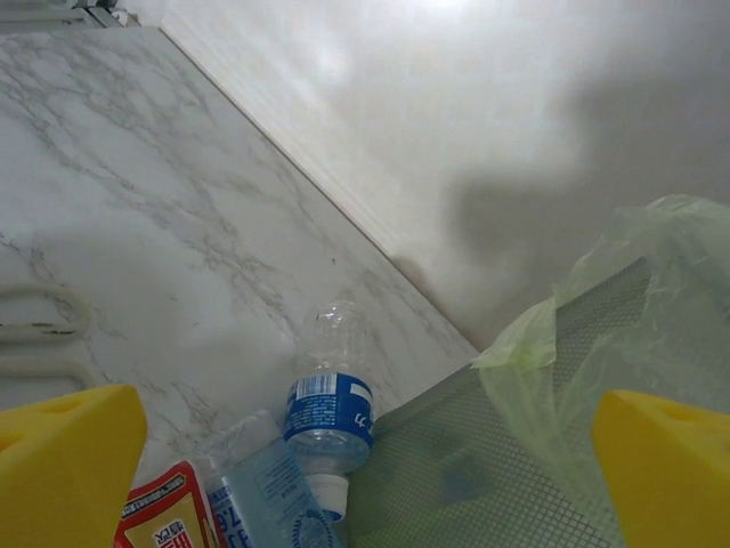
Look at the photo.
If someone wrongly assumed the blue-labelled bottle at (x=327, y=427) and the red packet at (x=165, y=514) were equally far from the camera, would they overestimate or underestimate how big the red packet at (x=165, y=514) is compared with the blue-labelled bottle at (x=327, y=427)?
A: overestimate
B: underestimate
A

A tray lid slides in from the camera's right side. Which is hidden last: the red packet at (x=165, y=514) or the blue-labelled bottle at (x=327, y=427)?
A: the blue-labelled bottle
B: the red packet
B

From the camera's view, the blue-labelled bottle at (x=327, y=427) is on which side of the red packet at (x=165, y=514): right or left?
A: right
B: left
A

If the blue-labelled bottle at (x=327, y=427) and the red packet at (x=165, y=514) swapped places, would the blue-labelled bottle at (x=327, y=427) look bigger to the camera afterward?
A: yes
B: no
A

